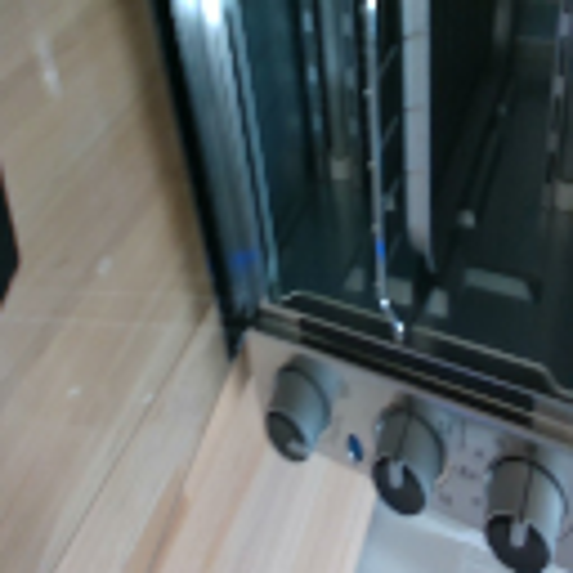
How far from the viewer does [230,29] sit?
0.840 ft

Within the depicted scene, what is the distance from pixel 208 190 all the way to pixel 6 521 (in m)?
0.140

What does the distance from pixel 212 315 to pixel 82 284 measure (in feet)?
0.332

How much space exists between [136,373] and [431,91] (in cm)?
16.9

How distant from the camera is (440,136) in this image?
0.280 metres

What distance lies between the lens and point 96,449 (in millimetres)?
254

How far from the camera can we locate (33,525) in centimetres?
22.7

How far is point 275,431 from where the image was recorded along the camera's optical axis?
32.1 cm

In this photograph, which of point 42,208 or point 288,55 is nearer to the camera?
point 42,208

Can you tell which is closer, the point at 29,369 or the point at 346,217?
the point at 29,369

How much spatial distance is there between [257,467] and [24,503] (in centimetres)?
21.3

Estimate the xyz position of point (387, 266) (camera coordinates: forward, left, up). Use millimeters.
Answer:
(277, -50, 7)

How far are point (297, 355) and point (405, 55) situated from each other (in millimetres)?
138

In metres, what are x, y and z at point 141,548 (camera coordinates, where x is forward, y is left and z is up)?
(0.295, 0.077, -0.104)

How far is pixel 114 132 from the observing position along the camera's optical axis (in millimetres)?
237

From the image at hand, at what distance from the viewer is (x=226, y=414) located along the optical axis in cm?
35.9

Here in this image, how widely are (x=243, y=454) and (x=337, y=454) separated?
0.081 m

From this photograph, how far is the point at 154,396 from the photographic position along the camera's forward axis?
28.7cm

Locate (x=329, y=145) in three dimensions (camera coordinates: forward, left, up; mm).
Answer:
(359, -27, 68)

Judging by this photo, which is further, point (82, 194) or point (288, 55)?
point (288, 55)

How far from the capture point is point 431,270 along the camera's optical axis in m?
0.295
